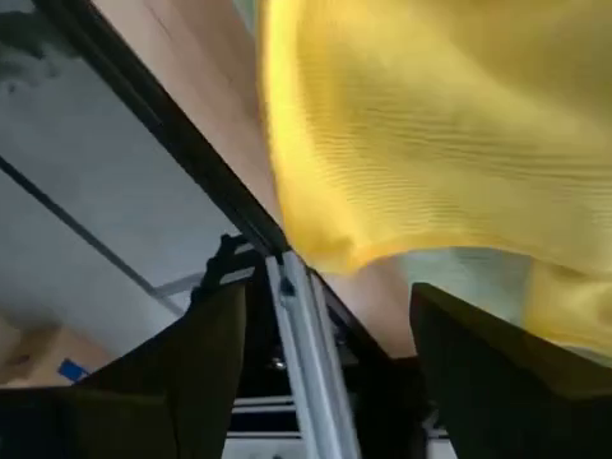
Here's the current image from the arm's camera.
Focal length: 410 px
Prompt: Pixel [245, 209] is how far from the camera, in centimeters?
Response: About 20 centimeters

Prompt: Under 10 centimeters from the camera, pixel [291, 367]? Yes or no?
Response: No

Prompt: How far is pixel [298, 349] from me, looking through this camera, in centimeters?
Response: About 21 centimeters

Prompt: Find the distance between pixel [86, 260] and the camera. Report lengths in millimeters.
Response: About 1383 millimeters

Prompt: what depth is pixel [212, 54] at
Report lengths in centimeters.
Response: About 15 centimeters

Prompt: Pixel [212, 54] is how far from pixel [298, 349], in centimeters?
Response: About 14 centimeters

